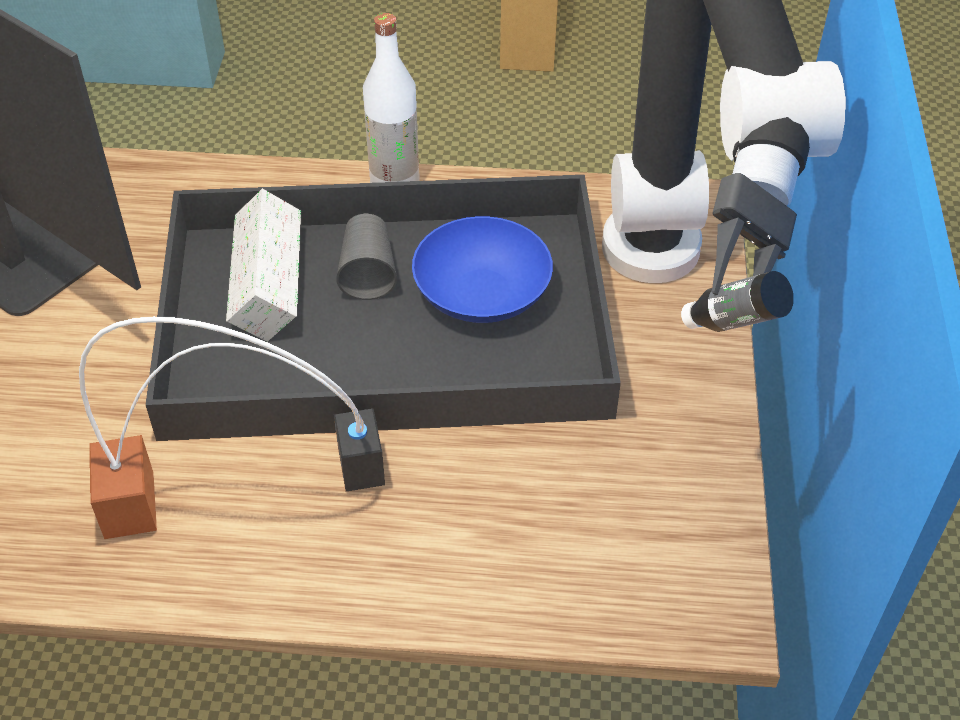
**Question:** Does the camera see the bowl at x=482, y=269 from a shorter distance than point x=400, y=33? (Y/N)
**Answer:** Y

**Question:** Does the camera see point x=930, y=686 from a shorter distance than point x=204, y=362? (Y/N)
**Answer:** N

**Question:** Give me the range from the camera to the cup at x=366, y=273. A rough figure will do.
**Answer:** 6 feet

